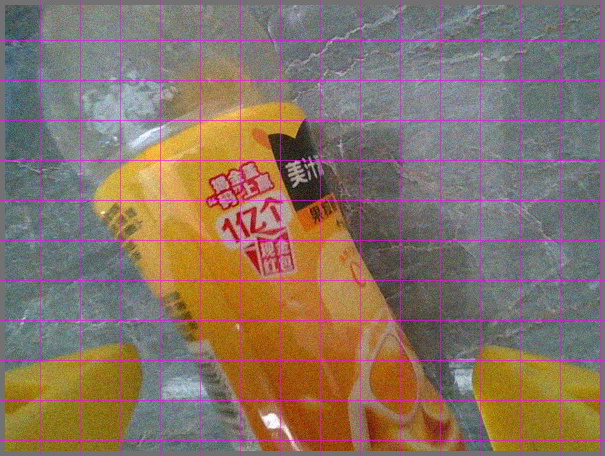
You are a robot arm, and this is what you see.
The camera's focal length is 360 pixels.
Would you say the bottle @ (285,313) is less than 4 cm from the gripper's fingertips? yes
